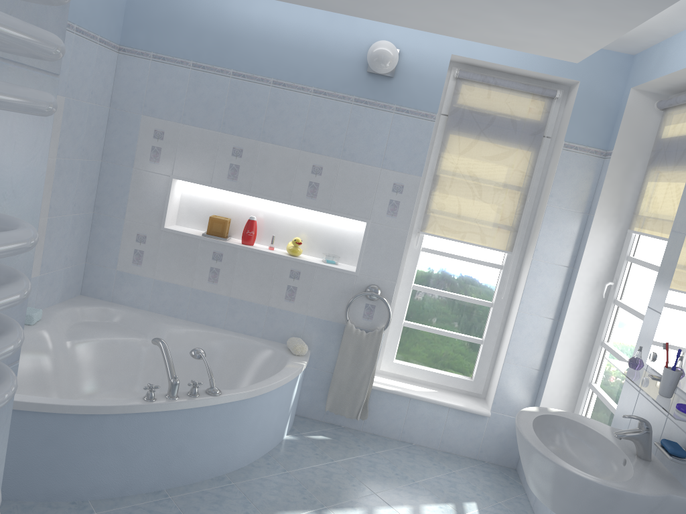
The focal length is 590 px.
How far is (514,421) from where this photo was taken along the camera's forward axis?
374 centimetres

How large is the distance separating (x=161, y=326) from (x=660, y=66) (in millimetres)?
3127

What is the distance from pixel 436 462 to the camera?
11.9ft

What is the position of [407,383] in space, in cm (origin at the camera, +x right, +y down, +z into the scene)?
(43, 83, 392)

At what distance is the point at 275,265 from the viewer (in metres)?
3.74

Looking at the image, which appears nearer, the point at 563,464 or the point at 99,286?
the point at 563,464

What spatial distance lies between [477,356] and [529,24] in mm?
2135

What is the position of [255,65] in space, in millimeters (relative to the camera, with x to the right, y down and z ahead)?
(-527, -1153, 3581)

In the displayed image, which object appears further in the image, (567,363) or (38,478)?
(567,363)

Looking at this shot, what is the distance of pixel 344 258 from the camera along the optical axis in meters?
3.89

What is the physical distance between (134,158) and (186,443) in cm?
186

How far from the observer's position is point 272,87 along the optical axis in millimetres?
3588

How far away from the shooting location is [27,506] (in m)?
2.45

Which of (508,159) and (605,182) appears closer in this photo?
(605,182)

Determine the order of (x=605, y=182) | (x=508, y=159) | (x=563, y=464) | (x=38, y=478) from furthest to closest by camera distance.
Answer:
(x=508, y=159)
(x=605, y=182)
(x=38, y=478)
(x=563, y=464)

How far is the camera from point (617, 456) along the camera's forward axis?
2.22 meters

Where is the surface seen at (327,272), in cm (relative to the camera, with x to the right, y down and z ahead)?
(-10, 9, 371)

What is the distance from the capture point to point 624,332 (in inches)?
125

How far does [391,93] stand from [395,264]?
1.03 meters

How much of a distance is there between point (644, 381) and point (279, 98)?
2.50m

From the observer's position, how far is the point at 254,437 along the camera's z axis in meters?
3.12

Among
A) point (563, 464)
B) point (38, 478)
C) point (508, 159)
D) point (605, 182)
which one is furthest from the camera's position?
point (508, 159)

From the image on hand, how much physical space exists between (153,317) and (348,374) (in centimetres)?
128
